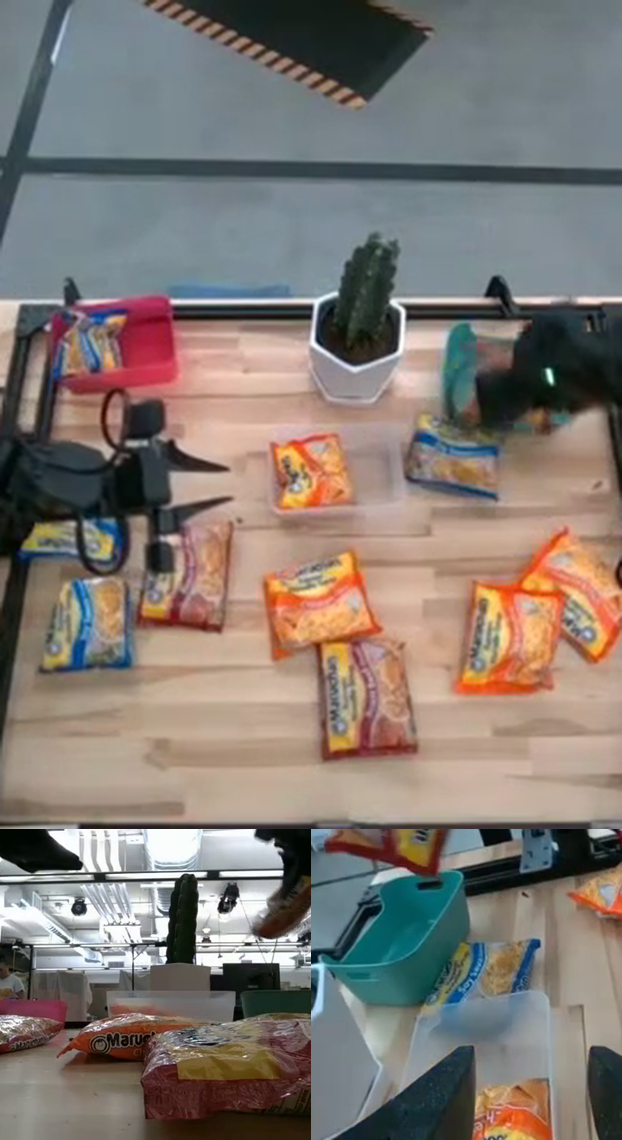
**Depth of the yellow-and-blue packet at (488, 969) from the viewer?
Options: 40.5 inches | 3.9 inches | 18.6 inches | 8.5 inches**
18.6 inches

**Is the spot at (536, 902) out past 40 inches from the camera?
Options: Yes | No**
No

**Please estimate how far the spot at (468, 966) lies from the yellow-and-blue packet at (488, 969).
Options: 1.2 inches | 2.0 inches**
1.2 inches

